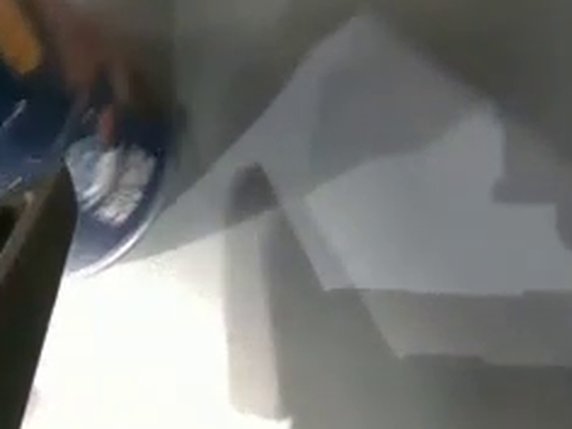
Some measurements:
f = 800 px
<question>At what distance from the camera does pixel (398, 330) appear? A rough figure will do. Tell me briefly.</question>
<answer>Pixel (398, 330) appears at a camera distance of 20 centimetres.</answer>
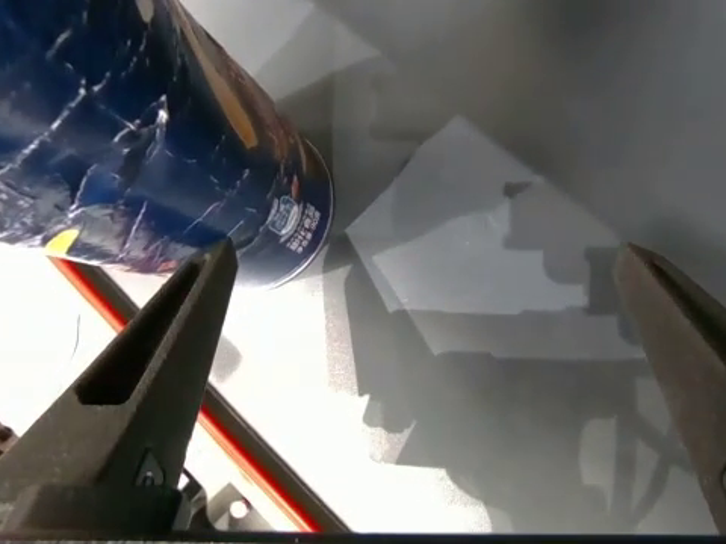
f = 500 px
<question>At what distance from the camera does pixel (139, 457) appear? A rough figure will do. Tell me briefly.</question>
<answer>Pixel (139, 457) appears at a camera distance of 8 centimetres.</answer>
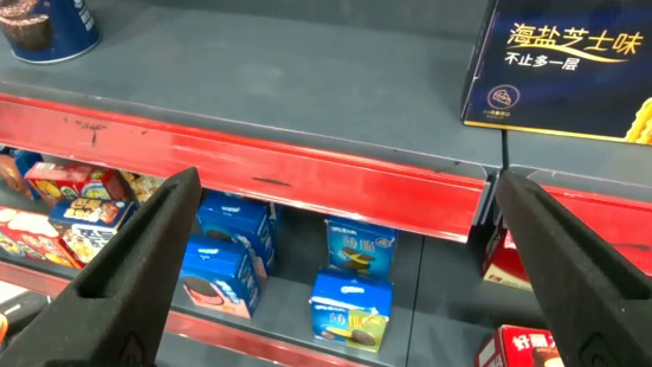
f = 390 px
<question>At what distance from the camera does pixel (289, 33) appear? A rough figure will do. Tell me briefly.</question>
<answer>Pixel (289, 33) appears at a camera distance of 33 centimetres.</answer>
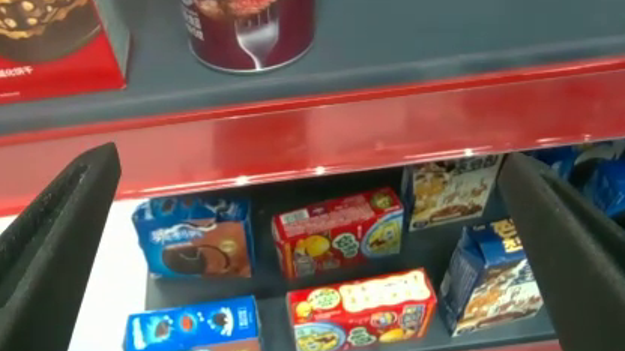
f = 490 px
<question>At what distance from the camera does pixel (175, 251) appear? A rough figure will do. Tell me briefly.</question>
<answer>Pixel (175, 251) appears at a camera distance of 54 centimetres.</answer>
